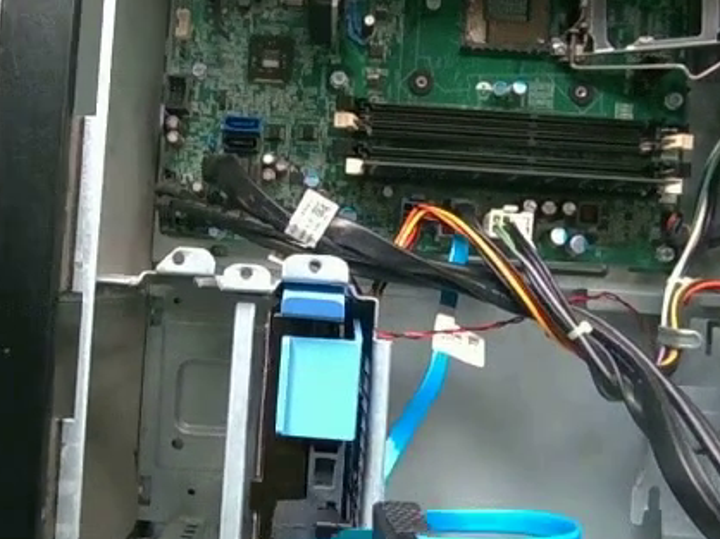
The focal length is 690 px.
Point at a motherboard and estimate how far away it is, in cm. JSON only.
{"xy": [409, 24], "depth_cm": 32.2}
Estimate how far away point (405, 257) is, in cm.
25.3
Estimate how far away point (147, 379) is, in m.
0.34
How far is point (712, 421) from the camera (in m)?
0.26
